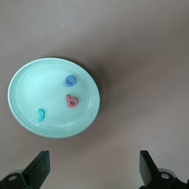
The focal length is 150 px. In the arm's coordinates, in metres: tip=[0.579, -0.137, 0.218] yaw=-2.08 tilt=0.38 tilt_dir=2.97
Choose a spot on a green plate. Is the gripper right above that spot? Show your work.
Green plate: at (24, 90)
Spot straight below the gripper: (87, 85)
Error right in the image ≈ -0.142 m
Error up in the image ≈ -0.005 m
Image right, in the arm's axes = (cos(yaw), sin(yaw)) = (cos(-2.08), sin(-2.08)) = (-0.487, -0.873)
Image up, in the arm's axes = (-sin(yaw), cos(yaw)) = (0.873, -0.487)
Move = error right · image right + error up · image up = -0.142 · (-0.487, -0.873) + (-0.005) · (0.873, -0.487) = (0.065, 0.126) m
New position = tip + move = (0.579, -0.137) + (0.065, 0.126) = (0.644, -0.011) m
Distance to move = √(0.065² + 0.126²) = 0.142 m
Lined up (within 0.02 m)? 0.142 ≥ 0.02, so no
